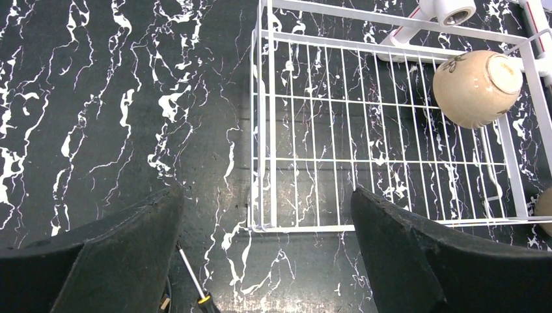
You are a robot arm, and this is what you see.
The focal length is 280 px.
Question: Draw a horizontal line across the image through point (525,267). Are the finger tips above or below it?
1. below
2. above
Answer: 2. above

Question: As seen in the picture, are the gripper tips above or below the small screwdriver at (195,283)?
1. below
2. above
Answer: 2. above

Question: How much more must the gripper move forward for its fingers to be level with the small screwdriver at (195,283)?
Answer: 1.5 cm

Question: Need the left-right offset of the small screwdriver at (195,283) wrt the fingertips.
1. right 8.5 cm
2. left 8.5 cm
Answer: 2. left 8.5 cm

